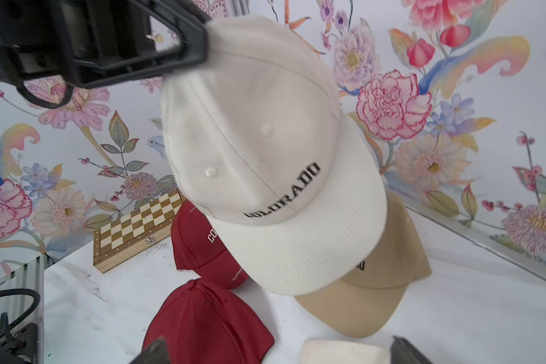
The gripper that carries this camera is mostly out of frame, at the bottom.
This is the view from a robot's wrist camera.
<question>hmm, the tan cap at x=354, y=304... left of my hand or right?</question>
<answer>I'd say right.</answer>
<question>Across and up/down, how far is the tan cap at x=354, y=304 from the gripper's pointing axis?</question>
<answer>It's 4.6in right and 8.0in down in the gripper's frame.</answer>
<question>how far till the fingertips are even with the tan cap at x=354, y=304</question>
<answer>8.9in along the approach axis.</answer>
